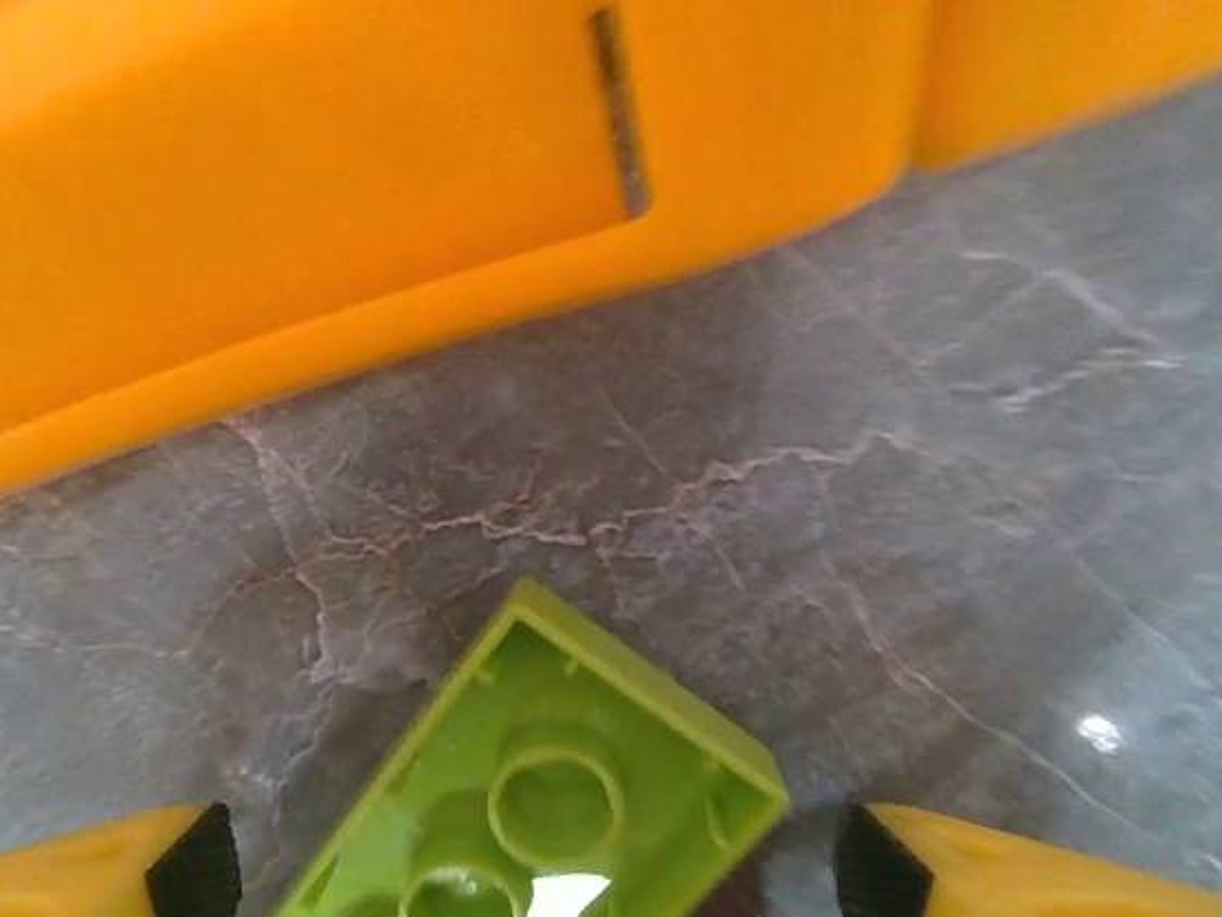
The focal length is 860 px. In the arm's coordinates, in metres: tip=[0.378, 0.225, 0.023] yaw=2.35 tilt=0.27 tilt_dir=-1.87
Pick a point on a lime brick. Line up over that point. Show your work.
Lime brick: at (550, 849)
Spot straight below the gripper: (537, 843)
Error right in the image ≈ 0.002 m
Error up in the image ≈ 0.004 m
Image right, in the arm's axes = (cos(yaw), sin(yaw)) = (cos(2.35), sin(2.35)) = (-0.703, 0.711)
Image up, in the arm's axes = (-sin(yaw), cos(yaw)) = (-0.711, -0.703)
Move = error right × image right + error up × image up = 0.002 × (-0.703, 0.711) + 0.004 × (-0.711, -0.703) = (-0.004, -0.001) m
Target = tip + move = (0.378, 0.225) + (-0.004, -0.001) = (0.374, 0.224) m
Length of the move = √((-0.004)² + (-0.001)²) = 0.004 m
Lined up before the move (within 0.02 m)? 0.004 < 0.02, so yes
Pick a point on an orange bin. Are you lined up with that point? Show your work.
Orange bin: at (372, 174)
Spot straight below the gripper: (537, 843)
Error right in the image ≈ -0.003 m
Error up in the image ≈ 0.062 m
Image right, in the arm's axes = (cos(yaw), sin(yaw)) = (cos(2.35), sin(2.35)) = (-0.703, 0.711)
Image up, in the arm's axes = (-sin(yaw), cos(yaw)) = (-0.711, -0.703)
Move = error right × image right + error up × image up = -0.003 × (-0.703, 0.711) + 0.062 × (-0.711, -0.703) = (-0.042, -0.046) m
Target = tip + move = (0.378, 0.225) + (-0.042, -0.046) = (0.336, 0.179) m
Length of the move = √((-0.042)² + (-0.046)²) = 0.062 m
Lined up (within 0.02 m)? 0.062 ≥ 0.02, so no
